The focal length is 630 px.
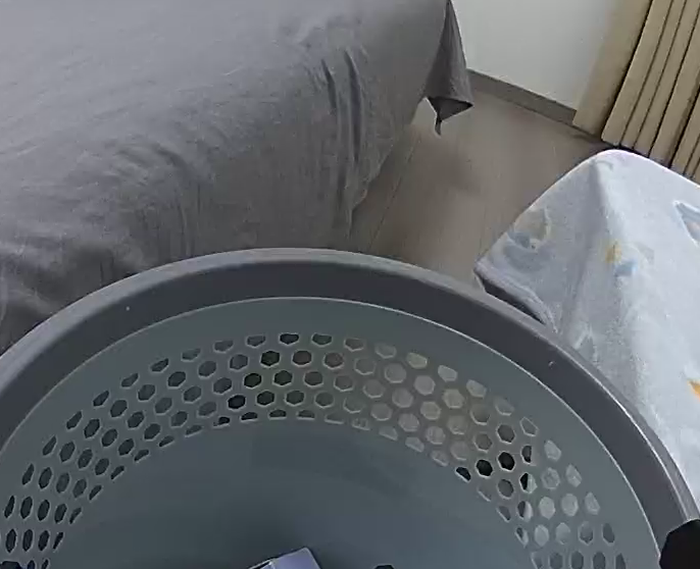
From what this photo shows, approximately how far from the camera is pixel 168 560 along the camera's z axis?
0.301 meters

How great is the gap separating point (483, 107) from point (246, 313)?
6.228ft

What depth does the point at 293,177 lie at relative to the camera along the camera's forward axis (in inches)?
20.69

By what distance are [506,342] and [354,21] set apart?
0.520 metres

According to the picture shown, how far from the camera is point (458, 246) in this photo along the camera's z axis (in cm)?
127.6

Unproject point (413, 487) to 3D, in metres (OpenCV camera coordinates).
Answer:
(0.035, 0.102, 0.311)

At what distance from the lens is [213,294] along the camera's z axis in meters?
0.245

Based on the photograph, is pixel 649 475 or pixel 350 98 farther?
pixel 350 98

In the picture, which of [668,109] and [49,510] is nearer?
[49,510]

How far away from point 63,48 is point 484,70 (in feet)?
6.163

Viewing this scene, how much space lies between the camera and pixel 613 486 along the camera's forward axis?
0.740 feet

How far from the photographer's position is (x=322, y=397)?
29.5cm

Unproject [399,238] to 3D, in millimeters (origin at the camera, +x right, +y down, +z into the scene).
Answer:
(100, -93, 1249)

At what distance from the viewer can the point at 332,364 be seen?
285 millimetres

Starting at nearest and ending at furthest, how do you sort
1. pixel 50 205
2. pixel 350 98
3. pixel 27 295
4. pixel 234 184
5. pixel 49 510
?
pixel 49 510 < pixel 27 295 < pixel 50 205 < pixel 234 184 < pixel 350 98

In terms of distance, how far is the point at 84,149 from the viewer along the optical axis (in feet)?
1.006

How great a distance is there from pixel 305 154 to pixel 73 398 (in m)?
0.375

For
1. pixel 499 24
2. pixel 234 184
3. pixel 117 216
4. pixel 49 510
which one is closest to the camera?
pixel 49 510

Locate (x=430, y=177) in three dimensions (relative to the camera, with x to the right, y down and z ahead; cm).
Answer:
(19.6, -25.6, 148.3)

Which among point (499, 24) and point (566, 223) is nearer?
point (566, 223)

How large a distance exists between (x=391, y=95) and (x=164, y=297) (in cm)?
68.5

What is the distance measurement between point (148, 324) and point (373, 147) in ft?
2.032

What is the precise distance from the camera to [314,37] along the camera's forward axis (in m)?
0.567
